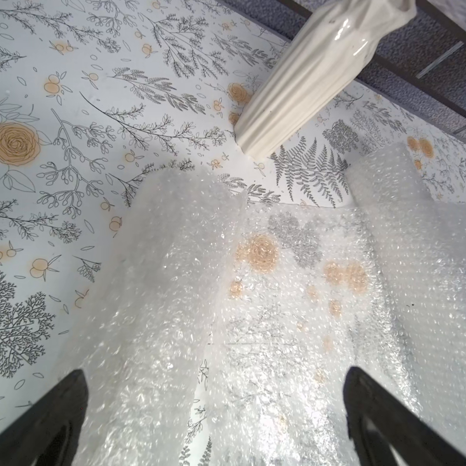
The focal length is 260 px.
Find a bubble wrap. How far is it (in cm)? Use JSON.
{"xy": [139, 329], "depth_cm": 16.5}
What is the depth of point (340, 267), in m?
0.344
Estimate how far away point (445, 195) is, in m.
0.490
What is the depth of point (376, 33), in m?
0.185
